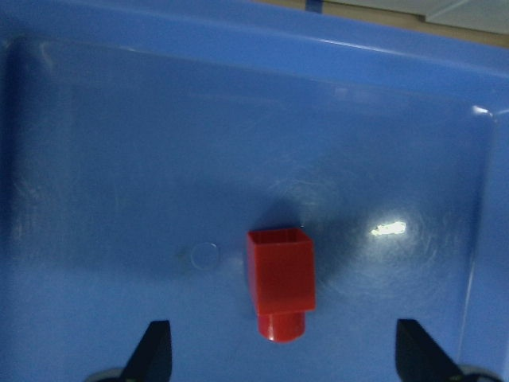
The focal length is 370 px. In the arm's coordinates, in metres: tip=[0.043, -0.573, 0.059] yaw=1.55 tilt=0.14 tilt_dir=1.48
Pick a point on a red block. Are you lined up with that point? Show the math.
Red block: at (280, 254)
Going straight down, the gripper lands at: (272, 298)
Gap right in the image ≈ 0.004 m
Gap up in the image ≈ 0.023 m
Image right, in the arm's axes = (cos(yaw), sin(yaw)) = (cos(1.55), sin(1.55)) = (0.021, 1.000)
Image up, in the arm's axes = (-sin(yaw), cos(yaw)) = (-1.000, 0.021)
Move = gap right × image right + gap up × image up = 0.004 × (0.021, 1.000) + 0.023 × (-1.000, 0.021) = (-0.023, 0.004) m
New position = tip + move = (0.043, -0.573) + (-0.023, 0.004) = (0.020, -0.569) m
Length of the move = √((-0.023)² + 0.004²) = 0.023 m
Lined up (within 0.02 m)? 0.023 ≥ 0.02, so no
